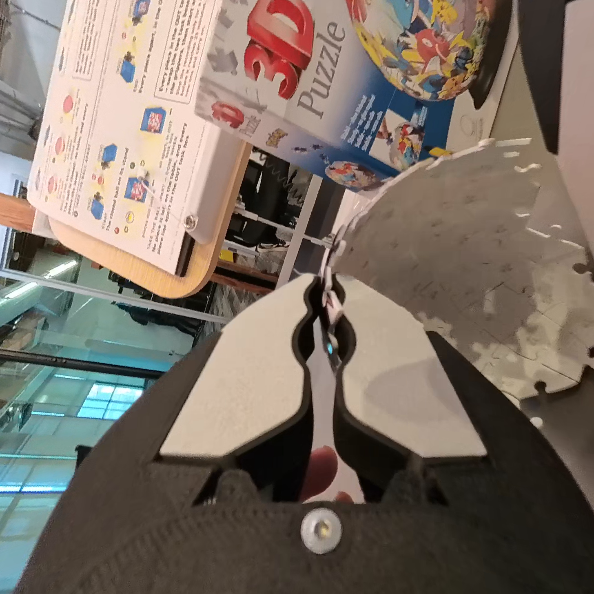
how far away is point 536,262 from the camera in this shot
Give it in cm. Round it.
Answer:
16
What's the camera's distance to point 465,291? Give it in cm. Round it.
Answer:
18
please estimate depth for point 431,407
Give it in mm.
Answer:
70
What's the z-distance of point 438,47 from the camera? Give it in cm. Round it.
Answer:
21
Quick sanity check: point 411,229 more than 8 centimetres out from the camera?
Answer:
yes
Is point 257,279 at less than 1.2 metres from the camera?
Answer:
no
